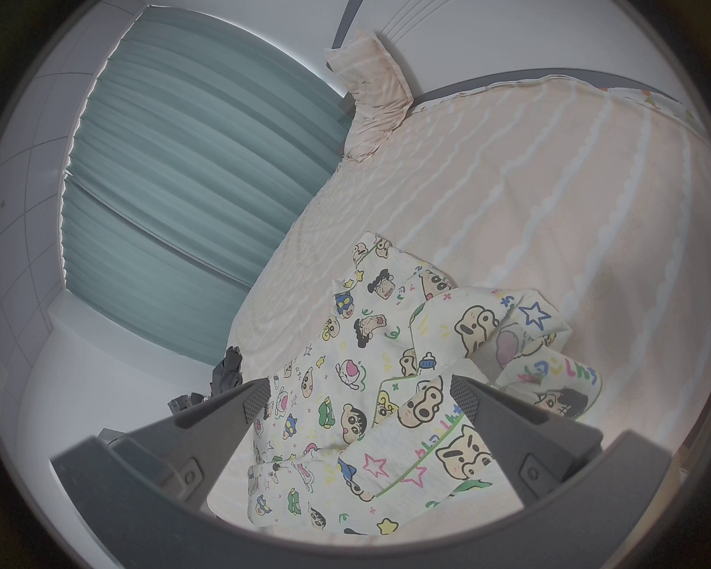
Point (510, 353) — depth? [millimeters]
Around 130 millimeters.
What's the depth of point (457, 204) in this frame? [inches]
Around 9.9 inches.
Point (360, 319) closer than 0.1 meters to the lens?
No.
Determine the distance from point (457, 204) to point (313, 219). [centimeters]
Around 68.0 centimeters.
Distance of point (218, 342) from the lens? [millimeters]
Around 1942 millimeters.
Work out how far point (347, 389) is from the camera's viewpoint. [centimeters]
Around 24.2 centimeters.
